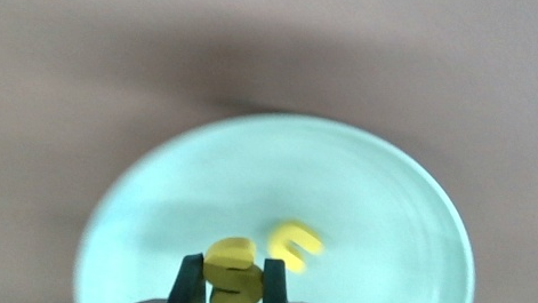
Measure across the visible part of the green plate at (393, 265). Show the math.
True span ≈ 17.9 cm
Edges: (95, 212), (470, 248)
Span in the image = √((470 - 95)² + (248 - 212)²) = 377 px
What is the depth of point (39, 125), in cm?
22.0
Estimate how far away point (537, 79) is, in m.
0.216
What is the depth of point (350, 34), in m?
0.209
